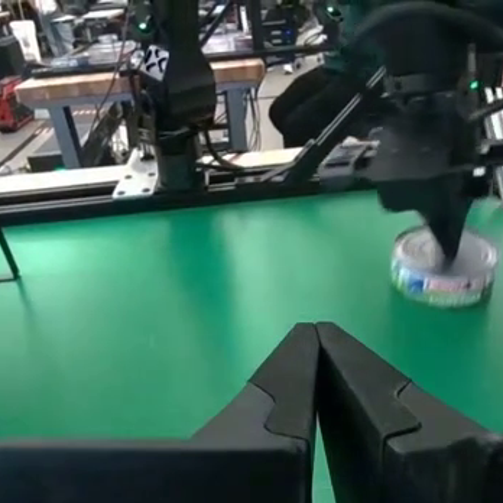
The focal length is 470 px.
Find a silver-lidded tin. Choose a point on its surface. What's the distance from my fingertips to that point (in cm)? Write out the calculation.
Where the fingertips would meet: pixel (320, 347), depth ≈ 11.0 cm
Silver-lidded tin: pixel (451, 286), depth ≈ 37.4 cm
Ahead = object depth − fingertip depth = 37.4 − 11.0 = 26.4 cm
Right of the fingertips ≈ 13.0 cm
Down from the fingertips ≈ -0.2 cm
Total distance = √(ahead² + right² + down²) = √(26.4² + 13.0² + (-0.2)²) = 29.4 cm
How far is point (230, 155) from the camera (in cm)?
67.8
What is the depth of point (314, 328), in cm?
10.0
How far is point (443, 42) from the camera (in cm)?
26.4
